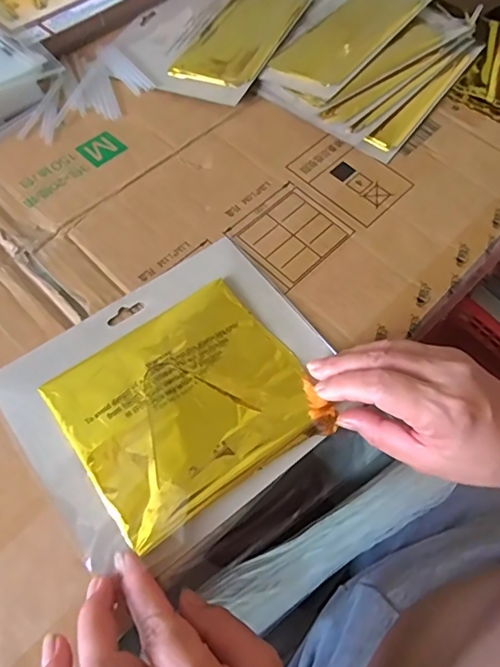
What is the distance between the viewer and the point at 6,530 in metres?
0.292

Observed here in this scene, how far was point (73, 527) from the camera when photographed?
0.290m

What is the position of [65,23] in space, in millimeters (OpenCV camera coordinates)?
(-183, -307, 487)

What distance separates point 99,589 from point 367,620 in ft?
0.652

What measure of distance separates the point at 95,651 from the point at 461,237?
359mm

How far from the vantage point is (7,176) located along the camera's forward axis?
0.417m

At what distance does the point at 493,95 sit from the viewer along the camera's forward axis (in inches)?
18.09

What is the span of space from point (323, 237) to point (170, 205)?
126 mm

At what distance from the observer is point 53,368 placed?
33.1 cm

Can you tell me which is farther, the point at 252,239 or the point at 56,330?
the point at 252,239

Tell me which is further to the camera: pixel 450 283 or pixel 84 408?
pixel 450 283

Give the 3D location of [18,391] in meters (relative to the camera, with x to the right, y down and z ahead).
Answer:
(-0.146, 0.036, 0.322)

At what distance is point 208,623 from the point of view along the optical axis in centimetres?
26.9

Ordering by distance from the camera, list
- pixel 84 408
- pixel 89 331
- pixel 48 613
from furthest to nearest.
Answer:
pixel 89 331 > pixel 84 408 > pixel 48 613

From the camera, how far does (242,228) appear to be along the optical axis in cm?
39.0

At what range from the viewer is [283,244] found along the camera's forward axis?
15.11 inches

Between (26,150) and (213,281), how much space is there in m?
0.219

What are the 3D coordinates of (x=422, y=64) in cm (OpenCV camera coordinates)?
(15.9, -24.8, 44.3)

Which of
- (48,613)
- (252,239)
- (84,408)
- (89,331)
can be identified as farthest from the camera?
(252,239)

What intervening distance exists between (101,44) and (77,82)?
57 millimetres

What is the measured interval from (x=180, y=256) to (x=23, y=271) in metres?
0.116

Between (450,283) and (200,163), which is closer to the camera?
(450,283)

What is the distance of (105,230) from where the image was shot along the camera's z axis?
15.27 inches
